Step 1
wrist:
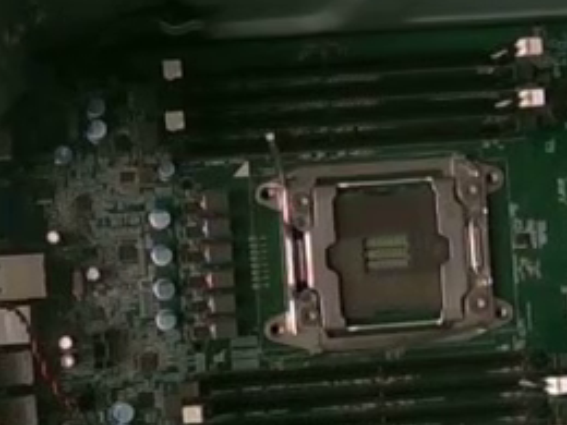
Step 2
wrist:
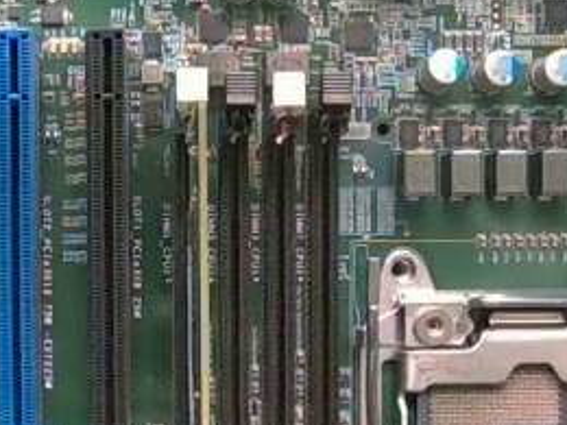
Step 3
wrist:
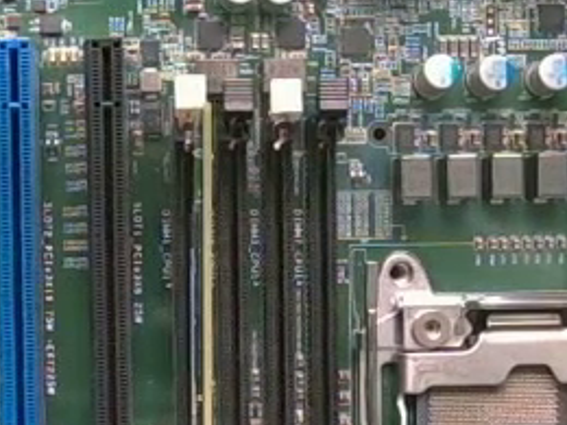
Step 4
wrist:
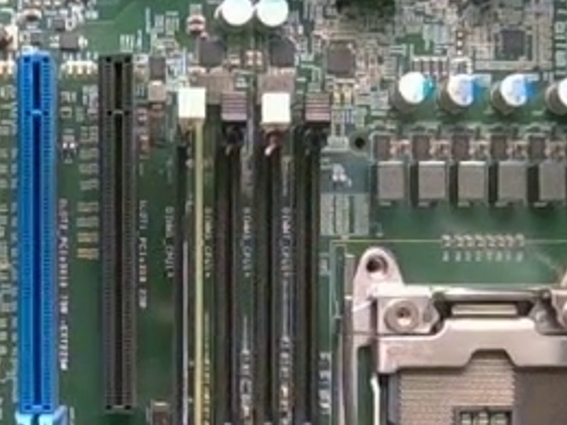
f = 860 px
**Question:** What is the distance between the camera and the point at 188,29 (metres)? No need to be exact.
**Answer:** 0.23 m

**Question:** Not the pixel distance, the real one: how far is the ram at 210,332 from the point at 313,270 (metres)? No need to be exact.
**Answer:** 0.03 m

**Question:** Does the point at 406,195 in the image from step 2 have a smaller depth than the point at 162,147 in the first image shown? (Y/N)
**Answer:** Y

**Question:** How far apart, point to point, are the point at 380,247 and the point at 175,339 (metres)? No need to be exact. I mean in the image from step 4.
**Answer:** 0.06 m

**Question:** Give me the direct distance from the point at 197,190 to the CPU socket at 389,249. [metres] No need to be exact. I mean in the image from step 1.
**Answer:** 0.08 m

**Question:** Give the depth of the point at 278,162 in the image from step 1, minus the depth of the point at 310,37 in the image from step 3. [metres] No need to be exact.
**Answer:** 0.15 m

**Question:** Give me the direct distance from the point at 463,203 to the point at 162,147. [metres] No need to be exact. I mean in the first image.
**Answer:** 0.13 m

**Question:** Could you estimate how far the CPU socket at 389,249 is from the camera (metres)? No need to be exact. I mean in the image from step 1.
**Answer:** 0.36 m

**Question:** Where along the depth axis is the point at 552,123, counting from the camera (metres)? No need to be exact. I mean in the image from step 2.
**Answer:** 0.21 m

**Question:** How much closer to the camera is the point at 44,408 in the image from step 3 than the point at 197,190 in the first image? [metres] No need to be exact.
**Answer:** 0.16 m

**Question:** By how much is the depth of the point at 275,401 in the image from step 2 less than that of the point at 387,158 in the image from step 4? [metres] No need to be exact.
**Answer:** 0.04 m

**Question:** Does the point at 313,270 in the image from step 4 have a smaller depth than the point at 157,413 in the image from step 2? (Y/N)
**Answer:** N

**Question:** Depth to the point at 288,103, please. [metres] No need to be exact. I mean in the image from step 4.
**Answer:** 0.21 m

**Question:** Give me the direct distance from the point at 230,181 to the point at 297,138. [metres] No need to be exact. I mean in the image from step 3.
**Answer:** 0.02 m

